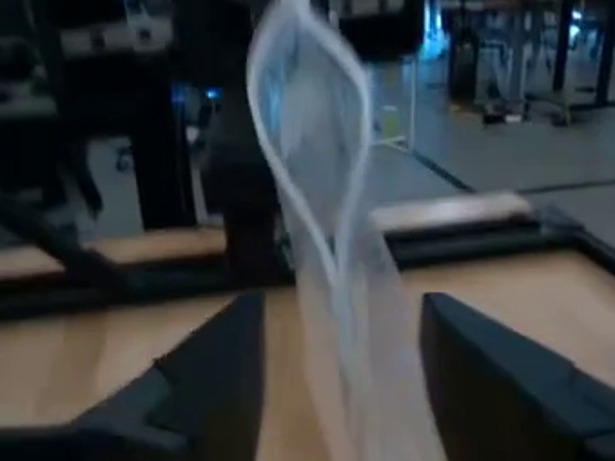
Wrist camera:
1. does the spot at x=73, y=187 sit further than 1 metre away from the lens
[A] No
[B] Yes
B
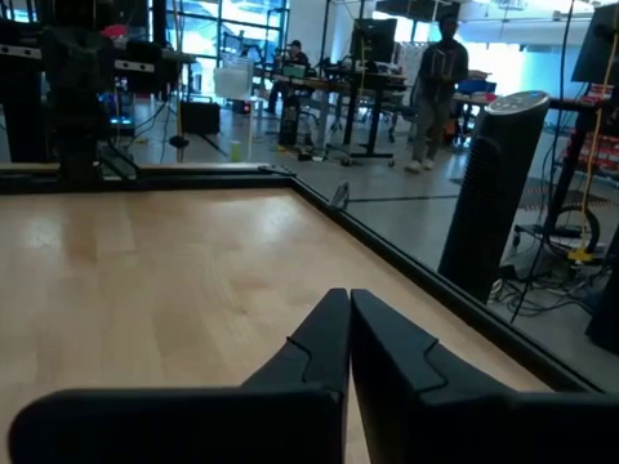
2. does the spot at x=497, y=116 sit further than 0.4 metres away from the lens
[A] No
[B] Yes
B
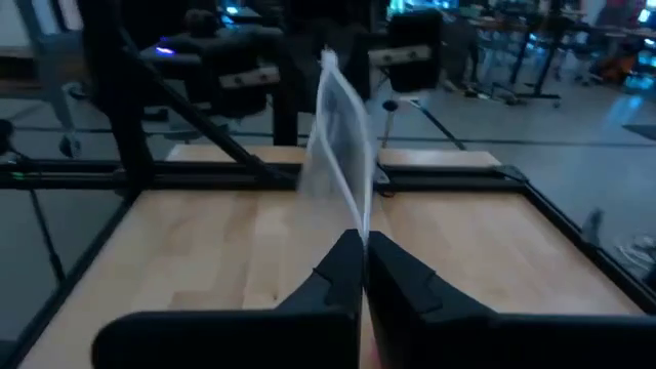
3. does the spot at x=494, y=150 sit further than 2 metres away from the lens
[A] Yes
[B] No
A
